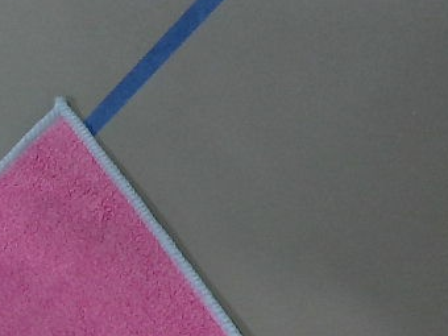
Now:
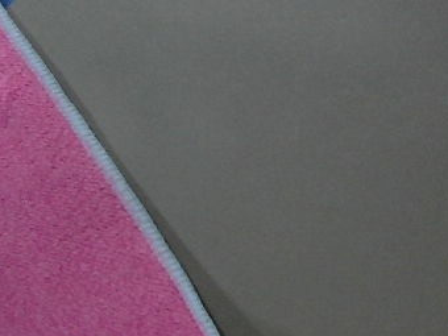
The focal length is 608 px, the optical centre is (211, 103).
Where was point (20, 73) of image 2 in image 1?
[112, 196]
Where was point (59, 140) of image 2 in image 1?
[151, 256]
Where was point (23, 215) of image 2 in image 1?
[123, 319]
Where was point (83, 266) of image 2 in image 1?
out of view
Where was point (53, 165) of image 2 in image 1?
[147, 278]
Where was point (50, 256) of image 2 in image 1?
out of view
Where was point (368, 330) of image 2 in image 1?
out of view
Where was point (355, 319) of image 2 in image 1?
out of view
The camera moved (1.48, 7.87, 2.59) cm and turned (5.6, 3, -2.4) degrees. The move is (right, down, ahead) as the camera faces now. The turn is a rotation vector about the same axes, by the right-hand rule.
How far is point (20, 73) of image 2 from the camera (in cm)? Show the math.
In image 1: (112, 196)
Lens distortion: small
With the camera's turn undone = (112, 196) rotated by (-5.6, -3, 2.4) degrees = (71, 254)
Disparity in y = 254 - 73 = 181 px
Pixels from centre = 254 - 103 = 151 px
Depth = (focal length * move down - pixels from centre * move ahead) / disparity = (608 * 7.87 - 151 * 2.59) / 181 = (4784.96 - 391.09) / 181 = 4393.87 / 181 = 24.3 cm
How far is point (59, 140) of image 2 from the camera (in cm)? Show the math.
In image 1: (151, 256)
Lens distortion: small
With the camera's turn undone = (151, 256) rotated by (-5.6, -3, 2.4) degrees = (108, 319)
Disparity in y = 319 - 140 = 179 px
Pixels from centre = 319 - 103 = 216 px
Depth = (focal length * move down - pixels from centre * move ahead) / disparity = (608 * 7.87 - 216 * 2.59) / 179 = (4784.96 - 559.44) / 179 = 4225.52 / 179 = 23.6 cm
